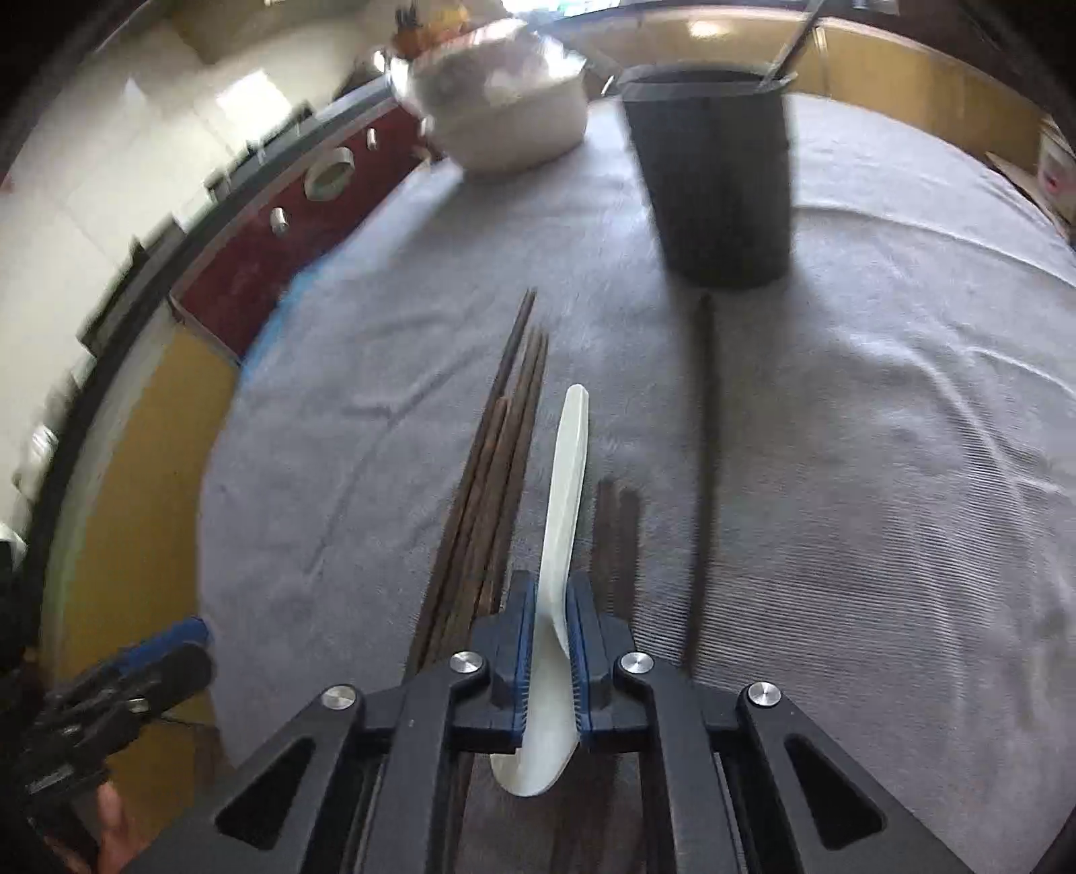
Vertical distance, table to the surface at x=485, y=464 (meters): 0.000
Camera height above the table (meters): 0.133
